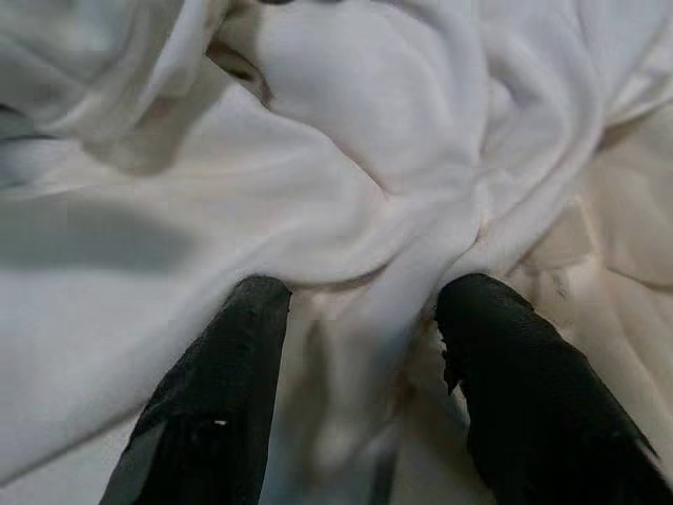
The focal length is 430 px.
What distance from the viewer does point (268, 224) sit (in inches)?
4.08

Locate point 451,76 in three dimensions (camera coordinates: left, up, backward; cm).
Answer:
(-2.8, 4.2, -10.2)

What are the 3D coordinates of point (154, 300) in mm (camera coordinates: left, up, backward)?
(41, -12, -95)

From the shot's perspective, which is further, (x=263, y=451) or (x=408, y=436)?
(x=408, y=436)

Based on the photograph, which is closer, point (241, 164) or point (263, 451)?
point (263, 451)

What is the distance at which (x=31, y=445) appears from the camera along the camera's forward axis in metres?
0.086

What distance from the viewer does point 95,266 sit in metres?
0.098

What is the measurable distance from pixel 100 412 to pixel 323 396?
0.049 meters

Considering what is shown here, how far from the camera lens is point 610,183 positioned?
0.128 metres

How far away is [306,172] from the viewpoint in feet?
0.346

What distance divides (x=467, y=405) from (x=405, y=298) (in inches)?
1.08

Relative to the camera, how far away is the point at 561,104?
106 millimetres

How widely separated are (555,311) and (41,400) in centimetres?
12.7

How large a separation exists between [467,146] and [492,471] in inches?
2.81

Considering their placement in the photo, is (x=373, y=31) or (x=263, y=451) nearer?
(x=263, y=451)

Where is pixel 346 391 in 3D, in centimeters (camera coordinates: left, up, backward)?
(-0.2, -3.4, -10.2)

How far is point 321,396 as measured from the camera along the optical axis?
104 millimetres

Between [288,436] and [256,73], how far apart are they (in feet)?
0.297

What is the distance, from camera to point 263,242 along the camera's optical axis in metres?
0.102

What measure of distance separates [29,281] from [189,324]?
3.8cm

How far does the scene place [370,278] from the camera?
0.106 meters
